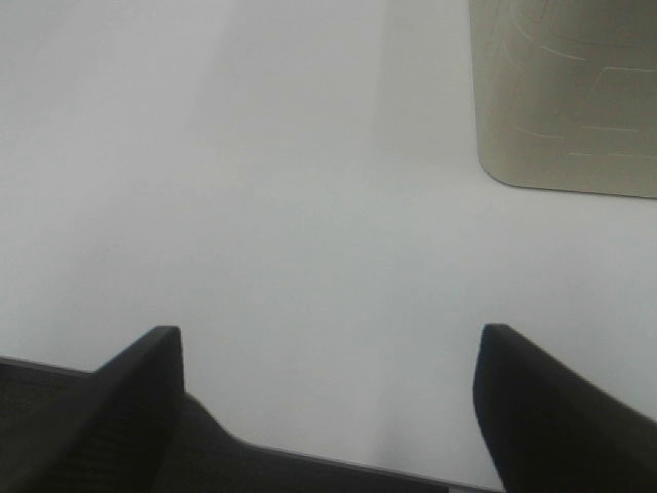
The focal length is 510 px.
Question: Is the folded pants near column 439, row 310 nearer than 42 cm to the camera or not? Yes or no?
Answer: The camera can't see the folded pants from here.

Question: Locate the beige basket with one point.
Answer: column 565, row 92

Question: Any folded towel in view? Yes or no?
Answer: No.

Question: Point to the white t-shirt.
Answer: No white t-shirt in view, so I can't say.

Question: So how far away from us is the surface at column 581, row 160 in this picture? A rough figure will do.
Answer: Around 36 cm.

